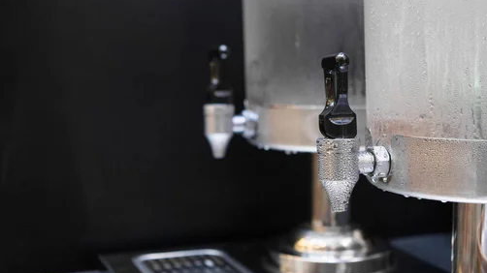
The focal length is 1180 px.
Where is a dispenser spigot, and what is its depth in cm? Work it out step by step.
Location: (342, 139)
Edge pixels: (331, 56), (346, 209)
Apparent size = √((346 − 331)² + (209 − 56)²) = 154 px
Actual size ≈ 11.8 cm
Distance from the camera = focal length × actual size / apparent size = 1180 × 11.8 / 154 = 90.4 cm
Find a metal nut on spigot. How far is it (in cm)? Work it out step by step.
Location: (380, 164)
Edge pixels: (379, 146), (380, 180)
Apparent size = √((380 − 379)² + (180 − 146)²) = 34 px
Actual size ≈ 2.6 cm
Distance from the camera = focal length × actual size / apparent size = 1180 × 2.6 / 34 = 90.2 cm
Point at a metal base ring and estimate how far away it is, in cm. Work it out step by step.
Location: (329, 266)
Edge pixels: (265, 261), (390, 270)
Apparent size = √((390 − 265)² + (270 − 261)²) = 125 px
Actual size ≈ 12.5 cm
Distance from the camera = focal length × actual size / apparent size = 1180 × 12.5 / 125 = 118.0 cm
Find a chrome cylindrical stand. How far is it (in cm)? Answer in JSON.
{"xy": [482, 255], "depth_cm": 95.1}
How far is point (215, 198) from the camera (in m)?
1.33
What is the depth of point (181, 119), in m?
1.30
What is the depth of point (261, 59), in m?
1.16
